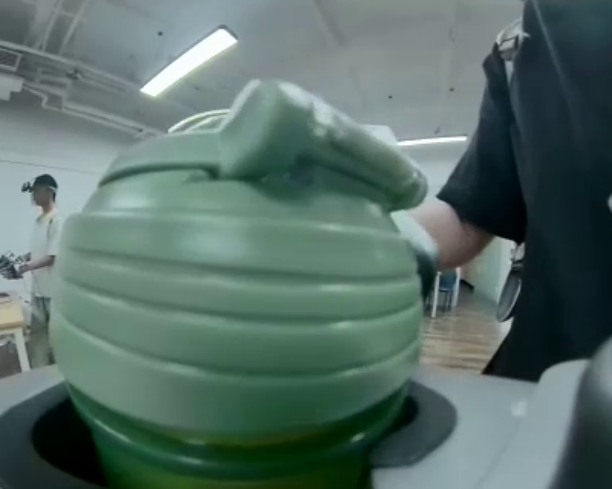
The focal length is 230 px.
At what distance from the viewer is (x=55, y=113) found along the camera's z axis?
1561 mm

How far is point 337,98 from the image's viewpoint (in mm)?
3871

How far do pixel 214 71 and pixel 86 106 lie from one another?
186.1cm

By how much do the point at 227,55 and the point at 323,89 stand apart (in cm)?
172.8

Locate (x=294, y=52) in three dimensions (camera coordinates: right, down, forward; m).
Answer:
(0.004, -2.609, 2.659)

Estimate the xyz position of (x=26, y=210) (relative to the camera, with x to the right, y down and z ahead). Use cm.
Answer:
(-317.5, -43.5, 140.0)

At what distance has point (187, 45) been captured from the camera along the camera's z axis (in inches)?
80.83

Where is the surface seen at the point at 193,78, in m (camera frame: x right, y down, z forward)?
(-1.525, -2.550, 2.723)

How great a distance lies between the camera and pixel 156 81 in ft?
5.426

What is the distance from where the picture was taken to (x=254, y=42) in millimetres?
2311

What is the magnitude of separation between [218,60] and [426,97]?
3.462m

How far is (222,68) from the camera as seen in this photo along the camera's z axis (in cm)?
266.3

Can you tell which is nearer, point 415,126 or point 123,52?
point 123,52

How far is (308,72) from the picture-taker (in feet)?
10.271

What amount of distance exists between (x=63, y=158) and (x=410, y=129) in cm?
598.2

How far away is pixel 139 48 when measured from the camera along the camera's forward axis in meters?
1.816

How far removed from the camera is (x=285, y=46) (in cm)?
251.0

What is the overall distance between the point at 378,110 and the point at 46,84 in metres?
5.183

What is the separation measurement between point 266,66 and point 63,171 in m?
3.218
